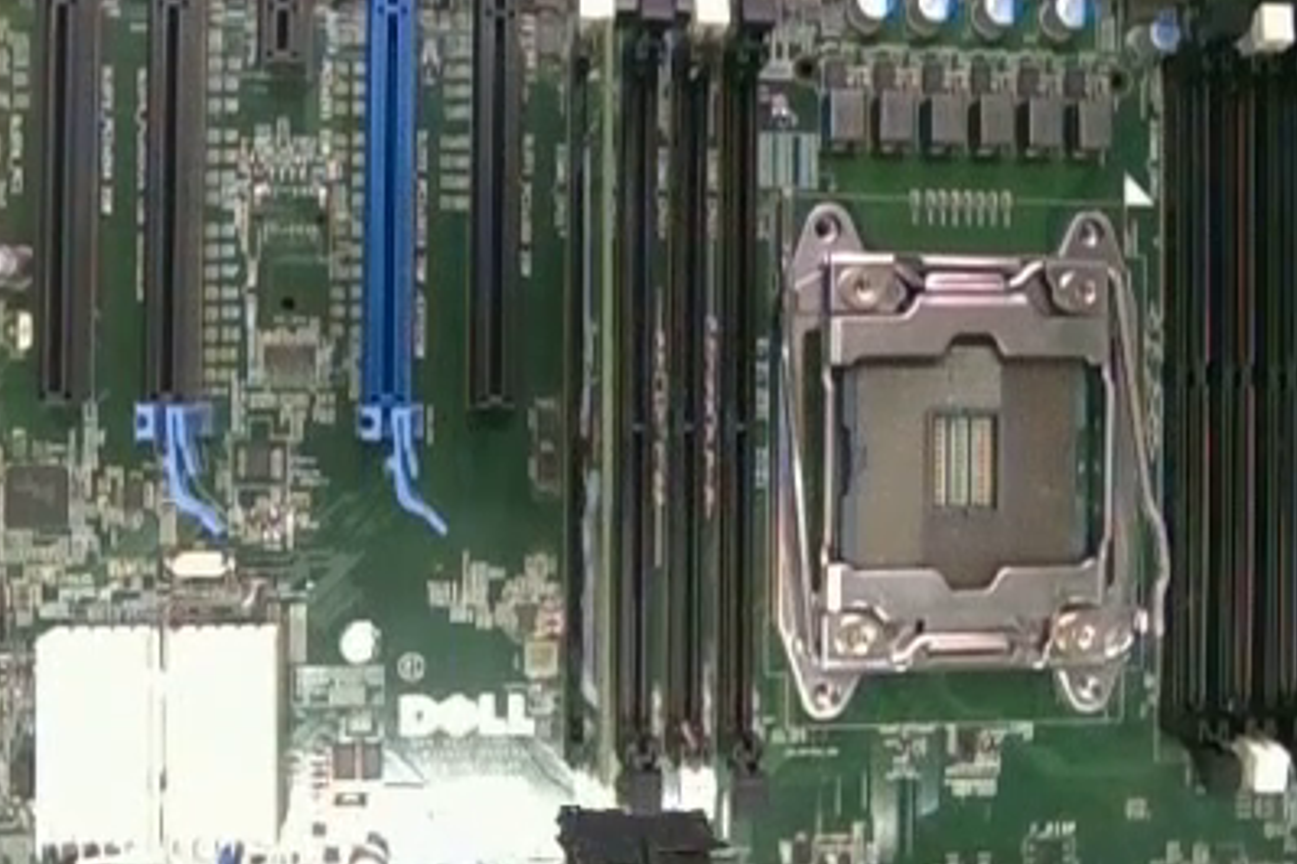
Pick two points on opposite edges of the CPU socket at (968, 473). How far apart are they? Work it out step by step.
Physical size ≈ 8.2 cm
Endpoints: (966, 260), (971, 668)
Apparent size = sqrt((971 - 966)^2 + (668 - 260)^2) = 408 px
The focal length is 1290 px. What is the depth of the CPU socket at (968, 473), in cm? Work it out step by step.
Depth = focal length * physical size / apparent size = 1290 * 8.2 / 408 = 25.9 cm
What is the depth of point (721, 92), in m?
0.257
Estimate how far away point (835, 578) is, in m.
0.256
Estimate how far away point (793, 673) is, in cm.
25.9
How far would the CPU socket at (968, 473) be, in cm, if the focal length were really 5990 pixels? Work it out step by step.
Depth = focal length * physical size / apparent size = 5990 * 8.2 / 408 = 120.4 cm
